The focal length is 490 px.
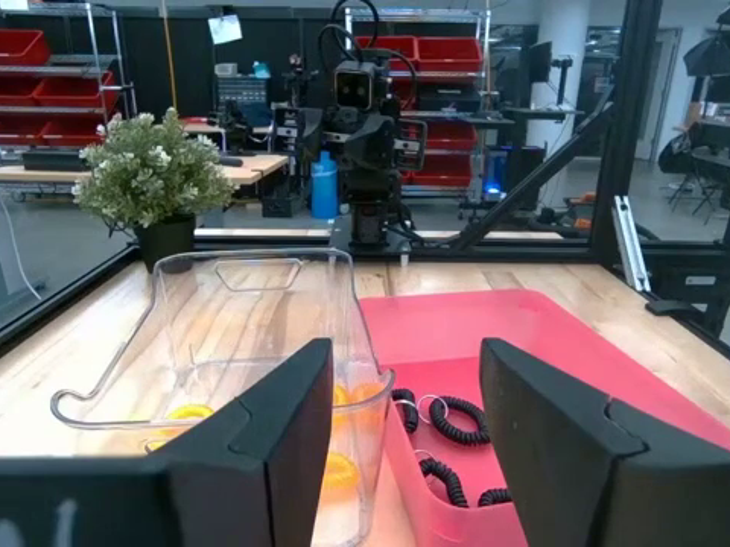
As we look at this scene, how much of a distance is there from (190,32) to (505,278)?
3788mm

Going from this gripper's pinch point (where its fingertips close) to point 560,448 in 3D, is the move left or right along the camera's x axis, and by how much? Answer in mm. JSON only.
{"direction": "right", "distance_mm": 19}

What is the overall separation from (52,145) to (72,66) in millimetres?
625

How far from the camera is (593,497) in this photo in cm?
6.4

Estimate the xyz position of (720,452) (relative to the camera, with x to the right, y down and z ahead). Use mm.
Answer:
(45, 22, 61)

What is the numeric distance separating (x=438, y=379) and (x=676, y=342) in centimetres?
28.8

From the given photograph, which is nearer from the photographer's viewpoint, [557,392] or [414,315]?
[557,392]

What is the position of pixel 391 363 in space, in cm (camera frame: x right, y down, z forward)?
(2.6, 8.8, 47.7)

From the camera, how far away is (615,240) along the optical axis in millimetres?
733

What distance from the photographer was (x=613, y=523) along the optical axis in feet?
0.197

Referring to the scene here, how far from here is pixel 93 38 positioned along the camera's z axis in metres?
3.599

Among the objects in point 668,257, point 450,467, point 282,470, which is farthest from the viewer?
point 668,257

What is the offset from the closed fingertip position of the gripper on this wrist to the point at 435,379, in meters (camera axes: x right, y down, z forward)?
(0.055, 0.077, 0.343)

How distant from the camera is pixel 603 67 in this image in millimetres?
3608

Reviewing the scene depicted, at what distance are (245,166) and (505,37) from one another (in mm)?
2449

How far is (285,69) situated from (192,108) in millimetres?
784

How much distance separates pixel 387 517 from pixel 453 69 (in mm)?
3564

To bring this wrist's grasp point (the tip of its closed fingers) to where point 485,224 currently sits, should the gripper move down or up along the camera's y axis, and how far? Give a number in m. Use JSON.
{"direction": "up", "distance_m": 0.098}

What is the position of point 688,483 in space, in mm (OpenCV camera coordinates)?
(32, 21, 48)

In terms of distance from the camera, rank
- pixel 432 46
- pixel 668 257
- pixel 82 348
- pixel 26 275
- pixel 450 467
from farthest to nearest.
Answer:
pixel 432 46 → pixel 26 275 → pixel 668 257 → pixel 82 348 → pixel 450 467

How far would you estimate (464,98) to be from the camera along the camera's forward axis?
11.588 ft

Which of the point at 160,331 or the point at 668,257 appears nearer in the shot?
the point at 160,331

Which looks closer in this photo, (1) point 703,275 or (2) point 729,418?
(2) point 729,418

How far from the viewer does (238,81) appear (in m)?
3.681

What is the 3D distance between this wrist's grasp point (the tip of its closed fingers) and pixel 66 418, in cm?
37.8

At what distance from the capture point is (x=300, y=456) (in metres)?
0.074

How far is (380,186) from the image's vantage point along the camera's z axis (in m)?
0.722
